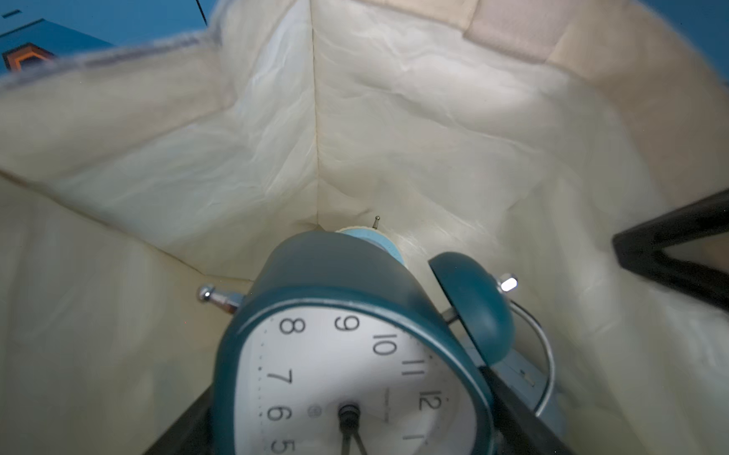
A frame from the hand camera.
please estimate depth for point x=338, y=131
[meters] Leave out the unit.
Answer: 0.196
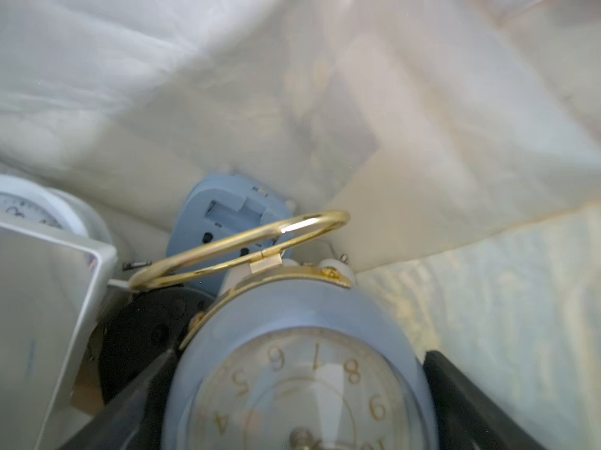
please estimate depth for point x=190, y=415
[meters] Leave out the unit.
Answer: 0.070
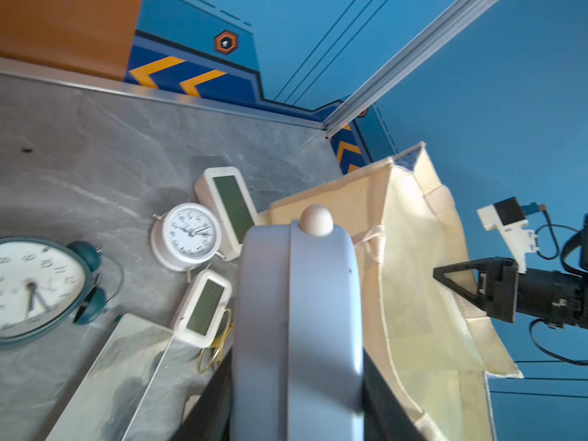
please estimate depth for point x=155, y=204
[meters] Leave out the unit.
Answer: 0.367
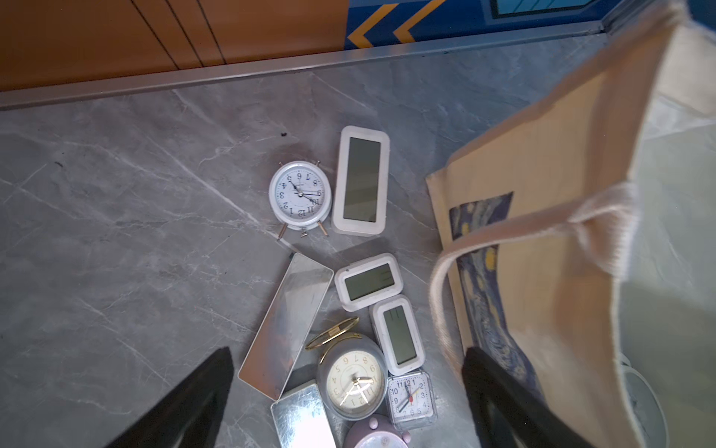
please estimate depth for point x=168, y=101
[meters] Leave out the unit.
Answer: 0.372
